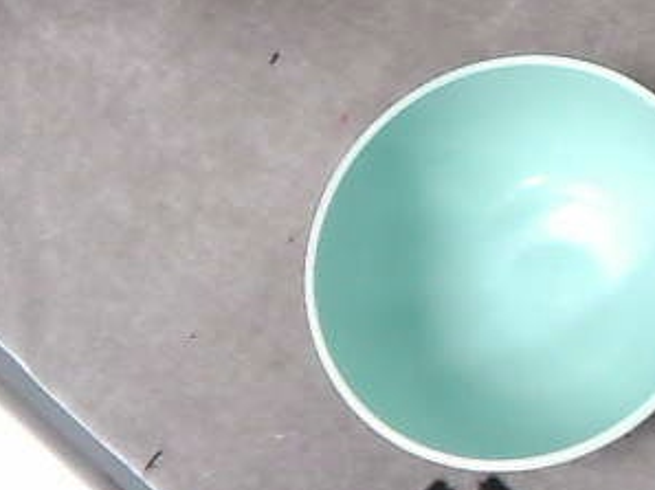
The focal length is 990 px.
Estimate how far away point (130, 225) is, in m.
0.386
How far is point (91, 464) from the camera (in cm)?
36.2
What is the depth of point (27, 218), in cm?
40.3
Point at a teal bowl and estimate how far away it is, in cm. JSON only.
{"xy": [519, 238], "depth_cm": 33.0}
